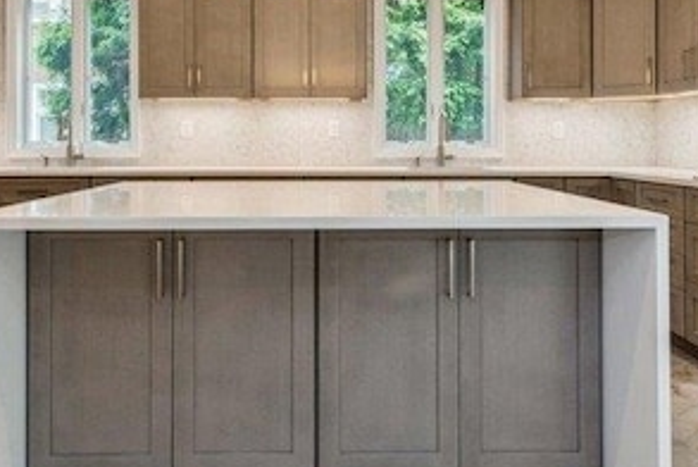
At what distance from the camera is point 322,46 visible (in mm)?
4688

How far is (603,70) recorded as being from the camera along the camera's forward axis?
4.73 metres

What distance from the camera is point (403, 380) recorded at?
225 cm

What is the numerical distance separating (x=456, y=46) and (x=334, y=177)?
4.48 feet

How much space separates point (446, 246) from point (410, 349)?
12.5 inches

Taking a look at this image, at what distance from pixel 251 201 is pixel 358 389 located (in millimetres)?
637

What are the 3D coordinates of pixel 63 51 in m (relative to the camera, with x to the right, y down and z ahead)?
(-2.00, -1.27, 4.95)

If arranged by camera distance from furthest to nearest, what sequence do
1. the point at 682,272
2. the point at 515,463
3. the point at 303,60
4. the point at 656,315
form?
1. the point at 303,60
2. the point at 682,272
3. the point at 515,463
4. the point at 656,315

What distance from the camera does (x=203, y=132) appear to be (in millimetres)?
5042

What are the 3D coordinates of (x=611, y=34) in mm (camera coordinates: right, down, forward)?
(1656, -1271, 4657)

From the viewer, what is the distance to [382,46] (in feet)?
16.5

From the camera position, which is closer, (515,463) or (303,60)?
(515,463)

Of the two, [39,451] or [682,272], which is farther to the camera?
[682,272]

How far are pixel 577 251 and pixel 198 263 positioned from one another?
111 centimetres

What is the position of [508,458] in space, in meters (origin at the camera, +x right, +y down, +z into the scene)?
(0.46, 0.64, 2.30)

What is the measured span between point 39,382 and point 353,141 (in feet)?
10.7

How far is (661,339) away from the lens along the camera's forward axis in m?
1.92

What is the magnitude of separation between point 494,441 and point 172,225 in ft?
3.77

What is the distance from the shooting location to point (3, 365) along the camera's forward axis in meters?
2.04

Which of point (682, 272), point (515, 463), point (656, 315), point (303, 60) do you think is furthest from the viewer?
point (303, 60)

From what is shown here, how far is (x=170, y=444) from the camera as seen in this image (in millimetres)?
2241

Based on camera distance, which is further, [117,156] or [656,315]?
[117,156]

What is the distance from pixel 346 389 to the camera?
2.25 m
